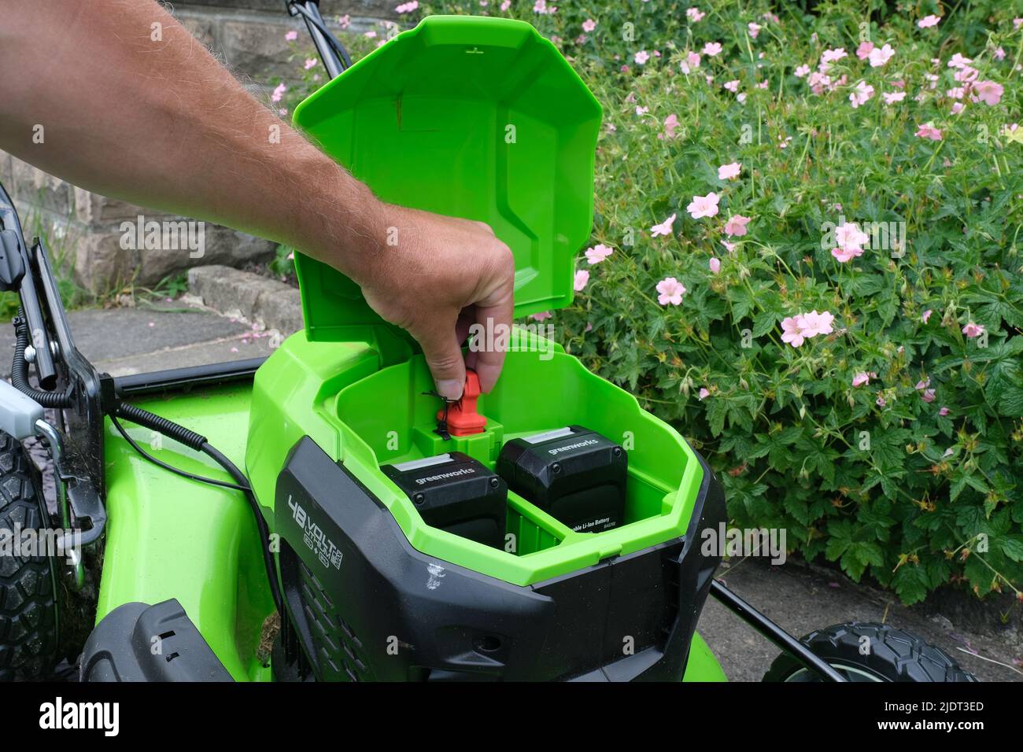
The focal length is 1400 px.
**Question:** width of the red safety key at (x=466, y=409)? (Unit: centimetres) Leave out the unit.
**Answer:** 4

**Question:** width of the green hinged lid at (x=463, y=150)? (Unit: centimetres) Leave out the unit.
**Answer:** 25

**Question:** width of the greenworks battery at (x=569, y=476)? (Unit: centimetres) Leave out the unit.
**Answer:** 7

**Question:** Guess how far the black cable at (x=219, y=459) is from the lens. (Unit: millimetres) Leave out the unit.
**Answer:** 1157

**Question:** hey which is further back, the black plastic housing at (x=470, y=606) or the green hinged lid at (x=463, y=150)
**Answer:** green hinged lid

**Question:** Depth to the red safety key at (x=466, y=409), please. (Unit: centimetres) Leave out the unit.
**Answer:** 106

